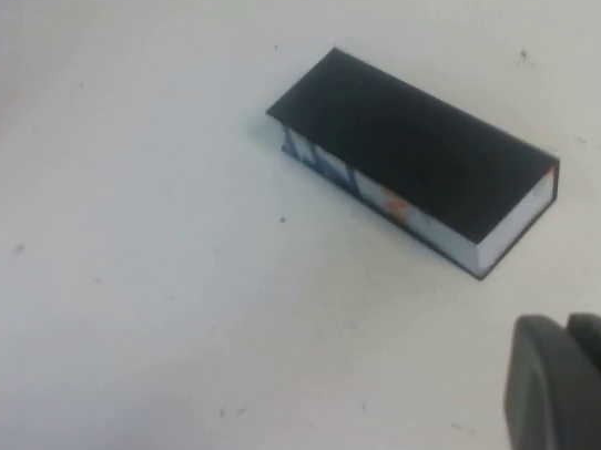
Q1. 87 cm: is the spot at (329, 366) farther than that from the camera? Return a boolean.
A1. false

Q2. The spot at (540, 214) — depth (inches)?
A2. About 15.1 in from the camera.

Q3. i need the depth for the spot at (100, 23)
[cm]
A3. Looks like 59.7 cm.

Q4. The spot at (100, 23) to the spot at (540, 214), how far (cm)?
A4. Somewhere around 41.6 cm.

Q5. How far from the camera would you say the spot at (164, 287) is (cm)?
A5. The spot at (164, 287) sits about 42.0 cm away.

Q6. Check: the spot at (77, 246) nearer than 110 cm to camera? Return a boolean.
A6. true

